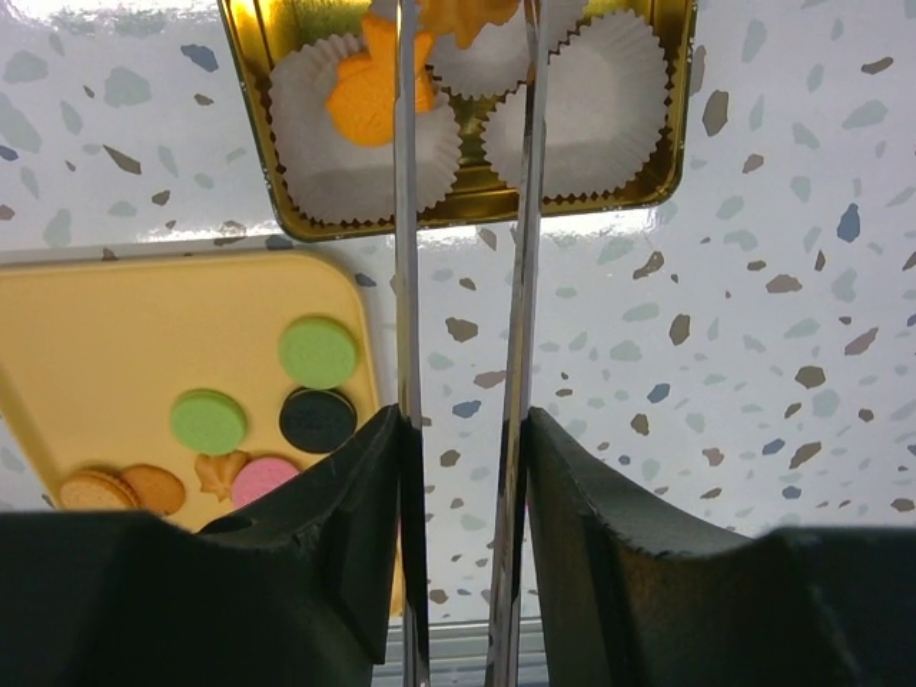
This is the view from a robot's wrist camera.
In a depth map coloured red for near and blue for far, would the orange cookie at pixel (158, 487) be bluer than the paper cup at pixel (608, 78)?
yes
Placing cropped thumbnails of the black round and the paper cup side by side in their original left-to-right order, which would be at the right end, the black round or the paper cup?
the paper cup
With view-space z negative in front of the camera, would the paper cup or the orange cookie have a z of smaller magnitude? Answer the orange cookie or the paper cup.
the paper cup
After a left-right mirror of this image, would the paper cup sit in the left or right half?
left
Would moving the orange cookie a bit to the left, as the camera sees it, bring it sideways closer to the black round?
no
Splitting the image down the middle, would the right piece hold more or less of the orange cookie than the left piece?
less
